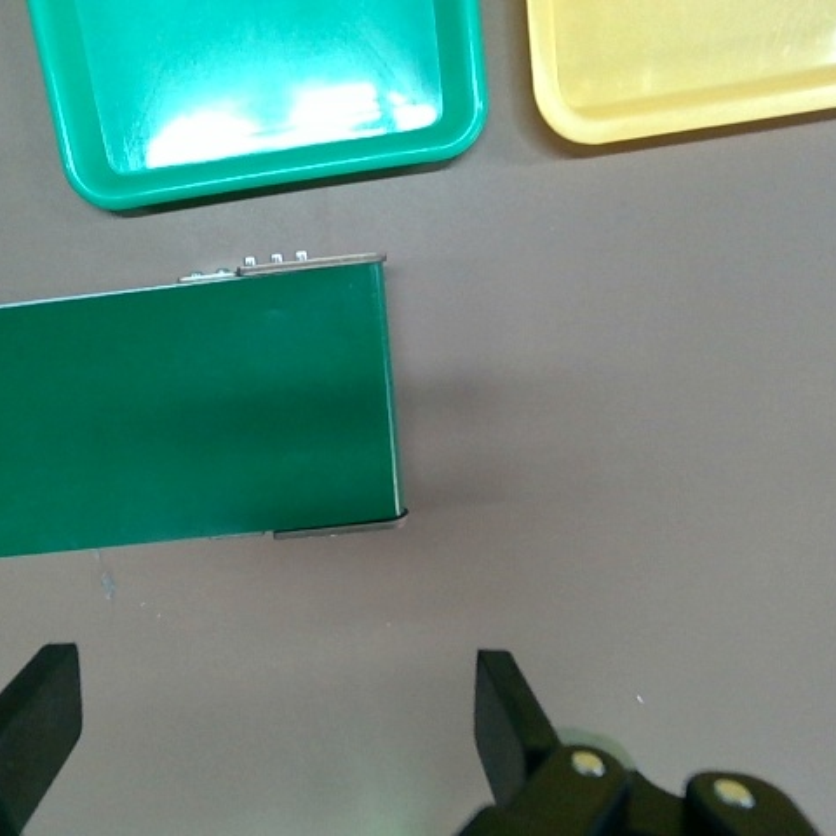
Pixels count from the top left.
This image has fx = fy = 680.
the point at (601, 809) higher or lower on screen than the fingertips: lower
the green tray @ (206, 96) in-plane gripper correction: left 6.1 cm / up 22.8 cm
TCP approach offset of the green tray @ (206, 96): 27.6 cm
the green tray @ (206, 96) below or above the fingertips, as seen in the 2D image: above
